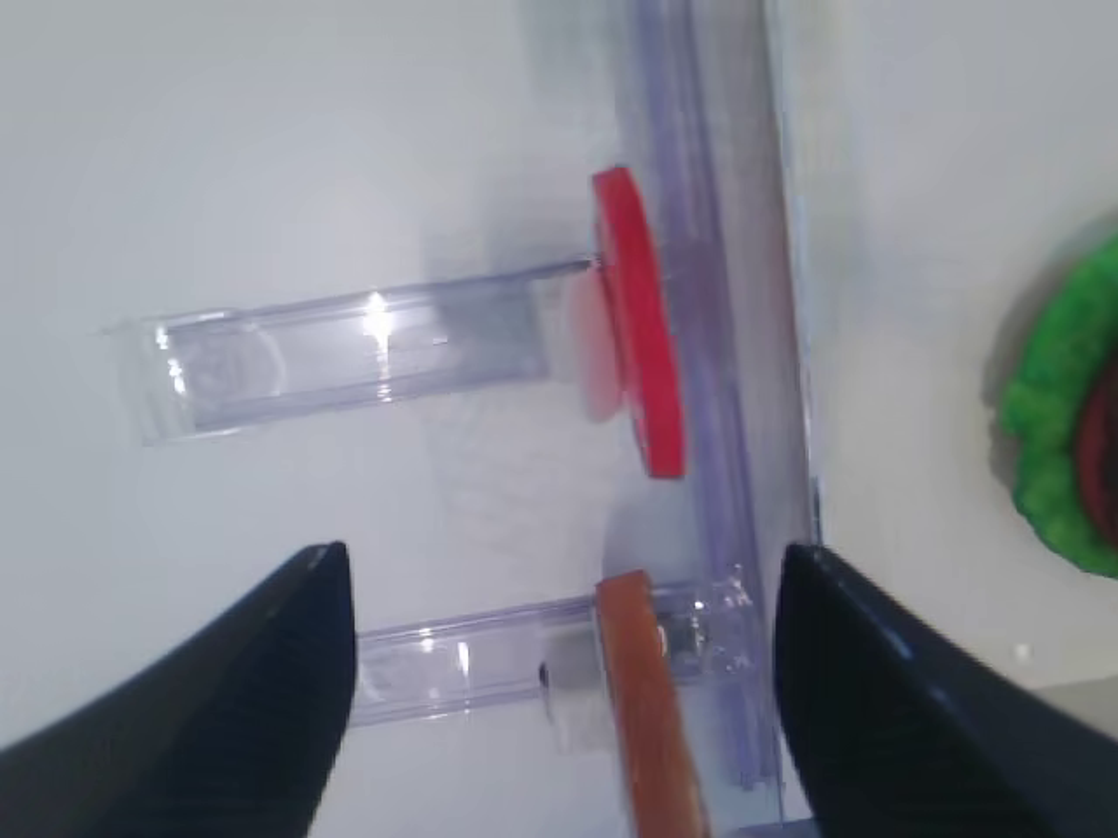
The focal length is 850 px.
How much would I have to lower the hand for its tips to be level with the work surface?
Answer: 0.153 meters
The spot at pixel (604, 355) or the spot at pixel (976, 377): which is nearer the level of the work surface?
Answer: the spot at pixel (976, 377)
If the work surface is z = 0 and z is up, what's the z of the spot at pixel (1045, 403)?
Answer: 0.022 meters
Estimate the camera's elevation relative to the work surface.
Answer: 0.262 meters
